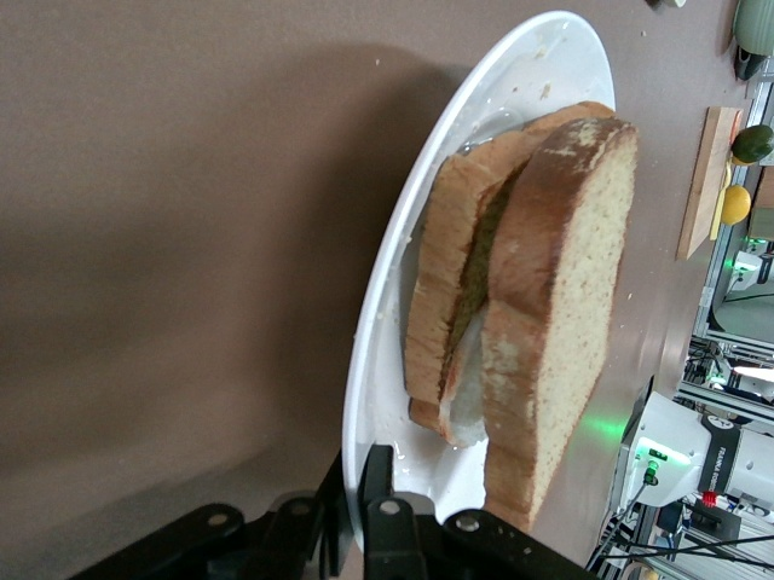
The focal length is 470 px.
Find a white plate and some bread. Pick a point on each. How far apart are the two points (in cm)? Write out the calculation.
White plate: at (549, 65), depth ≈ 17.8 cm
Bread: at (468, 198), depth ≈ 13.5 cm
Offset in the image plane ≈ 7.1 cm
Depth offset = 17.8 - 13.5 = 4.3 cm
Straight-line distance = √(offset in the image plane² + depth offset²) = √(7.1² + 4.3²) = 8.3 cm
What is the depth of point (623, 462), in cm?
80.5
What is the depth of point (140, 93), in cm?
10.4
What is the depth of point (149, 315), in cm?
11.6
